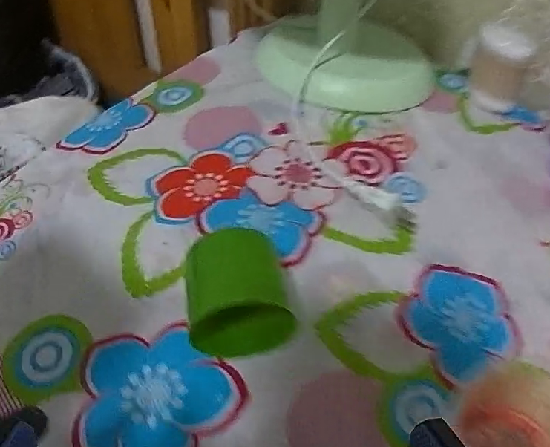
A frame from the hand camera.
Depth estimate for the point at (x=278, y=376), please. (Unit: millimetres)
It's roughly 222 mm from the lens.
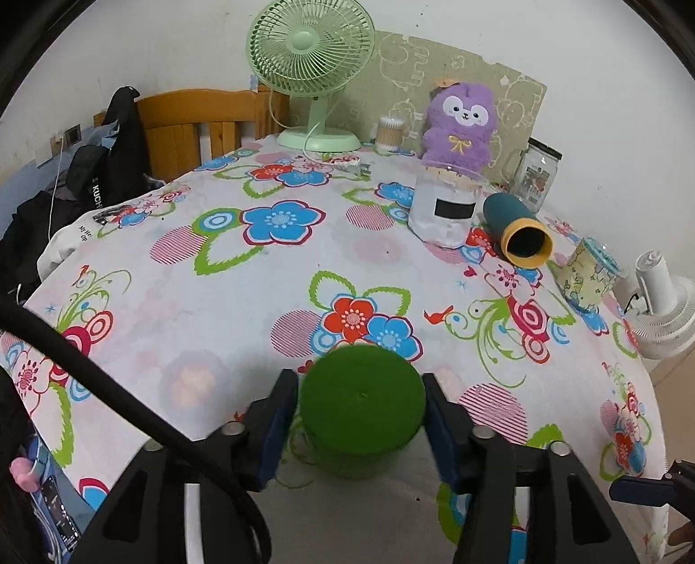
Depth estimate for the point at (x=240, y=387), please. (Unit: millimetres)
It's roughly 138 mm from the lens.
